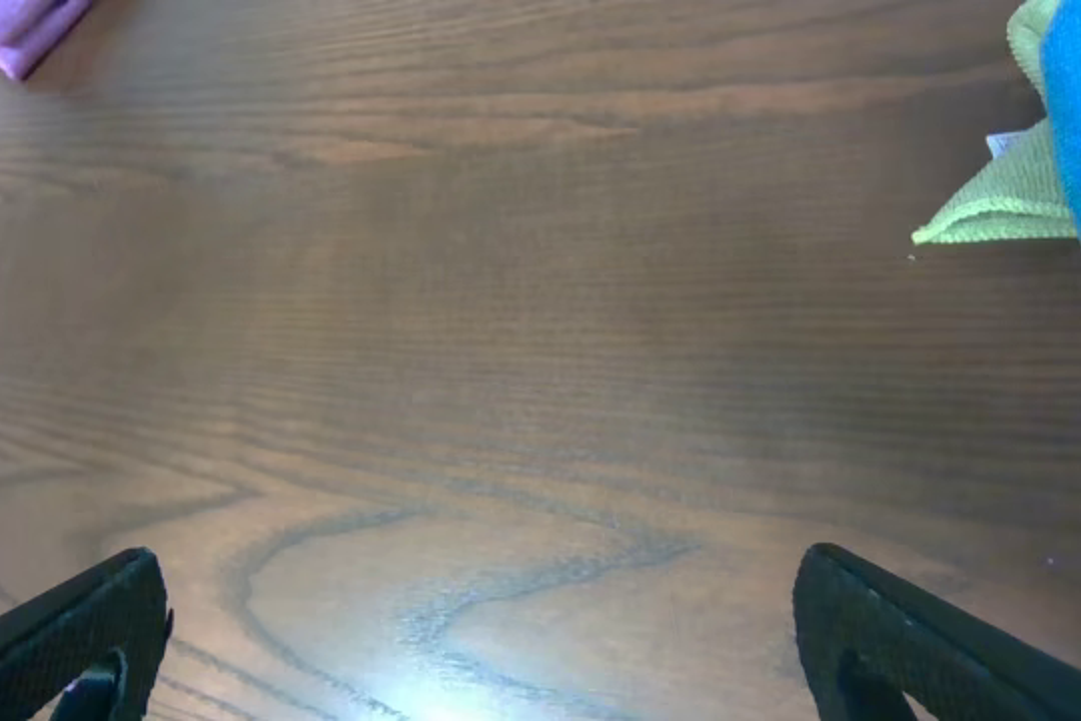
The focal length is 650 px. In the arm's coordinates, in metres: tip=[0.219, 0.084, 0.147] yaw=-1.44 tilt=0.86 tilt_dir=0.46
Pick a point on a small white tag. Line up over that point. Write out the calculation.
Small white tag: pixel (999, 141)
Going straight down, the gripper lands at: (627, 604)
Offset right in the image ≈ 0.149 m
Offset up in the image ≈ 0.159 m
Image right, in the arm's axes = (cos(yaw), sin(yaw)) = (cos(-1.44), sin(-1.44)) = (0.130, -0.991)
Image up, in the arm's axes = (-sin(yaw), cos(yaw)) = (0.991, 0.130)
Move = offset right × image right + offset up × image up = 0.149 × (0.130, -0.991) + 0.159 × (0.991, 0.130) = (0.177, -0.127) m
Goal = tip + move = (0.219, 0.084) + (0.177, -0.127) = (0.396, -0.043) m
Distance to move = √(0.177² + (-0.127)²) = 0.218 m
Lined up to begin with (within 0.02 m)? 0.218 ≥ 0.02, so no
